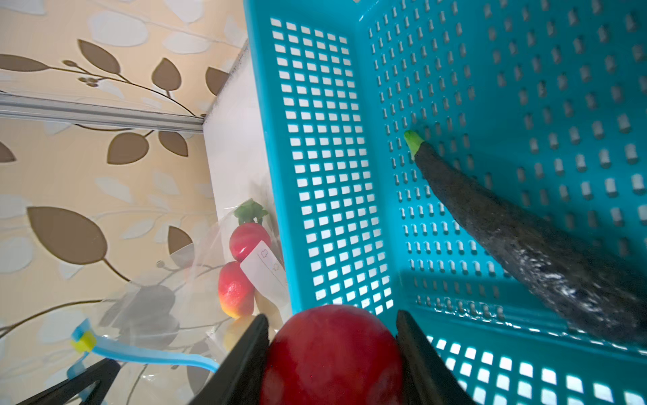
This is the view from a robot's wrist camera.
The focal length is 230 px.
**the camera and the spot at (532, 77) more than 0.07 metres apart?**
Yep.

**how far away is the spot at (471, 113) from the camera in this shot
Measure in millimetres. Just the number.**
169

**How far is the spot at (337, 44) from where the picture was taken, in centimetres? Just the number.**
22.2

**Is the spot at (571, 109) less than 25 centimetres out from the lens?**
Yep.

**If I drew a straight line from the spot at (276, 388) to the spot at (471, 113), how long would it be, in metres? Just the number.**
0.193

